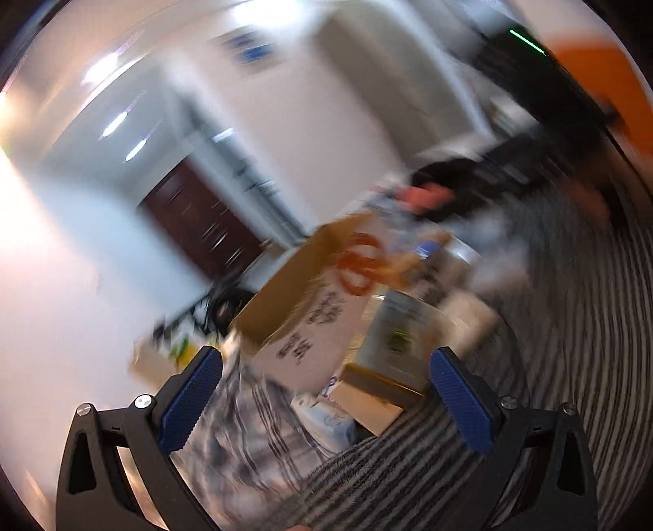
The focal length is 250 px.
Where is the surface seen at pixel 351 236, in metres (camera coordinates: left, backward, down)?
(-0.036, -0.356, -0.057)

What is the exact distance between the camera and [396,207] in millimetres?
452

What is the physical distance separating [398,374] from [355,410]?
1.88 inches

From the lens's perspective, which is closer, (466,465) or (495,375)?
(466,465)

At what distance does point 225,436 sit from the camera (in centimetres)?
25.9

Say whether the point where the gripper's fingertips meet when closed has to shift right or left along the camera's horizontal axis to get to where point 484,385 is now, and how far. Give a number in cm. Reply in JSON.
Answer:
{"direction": "right", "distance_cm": 6.0}

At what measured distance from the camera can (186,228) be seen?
142.50 inches

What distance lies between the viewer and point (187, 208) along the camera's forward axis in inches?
140.31

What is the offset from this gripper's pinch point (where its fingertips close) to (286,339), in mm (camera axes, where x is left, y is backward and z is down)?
(39, -110, 28)

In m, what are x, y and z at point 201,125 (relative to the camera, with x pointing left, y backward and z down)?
(1.382, -2.168, -1.667)

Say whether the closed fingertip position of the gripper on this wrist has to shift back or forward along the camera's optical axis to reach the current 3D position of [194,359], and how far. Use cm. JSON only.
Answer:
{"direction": "back", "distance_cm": 4.0}

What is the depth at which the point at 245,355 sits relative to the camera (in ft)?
0.816

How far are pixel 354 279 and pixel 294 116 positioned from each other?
66.01 inches

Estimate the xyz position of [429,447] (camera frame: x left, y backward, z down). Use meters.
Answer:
(-0.064, -0.120, 0.107)

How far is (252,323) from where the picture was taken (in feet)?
1.149

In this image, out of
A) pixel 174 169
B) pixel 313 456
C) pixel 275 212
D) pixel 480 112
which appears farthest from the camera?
pixel 174 169

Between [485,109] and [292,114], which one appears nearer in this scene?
[292,114]

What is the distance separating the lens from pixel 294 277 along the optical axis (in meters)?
0.374

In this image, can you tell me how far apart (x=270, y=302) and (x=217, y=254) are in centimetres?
398.4

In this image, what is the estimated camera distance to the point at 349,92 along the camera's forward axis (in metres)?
1.609

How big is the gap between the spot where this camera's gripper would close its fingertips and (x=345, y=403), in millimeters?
77

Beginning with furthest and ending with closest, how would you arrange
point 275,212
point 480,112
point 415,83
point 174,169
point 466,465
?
point 174,169 > point 275,212 > point 480,112 > point 415,83 > point 466,465

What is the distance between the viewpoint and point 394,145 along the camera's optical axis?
182.8cm

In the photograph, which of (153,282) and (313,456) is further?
(153,282)

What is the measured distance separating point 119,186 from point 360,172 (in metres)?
3.387

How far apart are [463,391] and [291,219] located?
9.100 feet

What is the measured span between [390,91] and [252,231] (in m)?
3.265
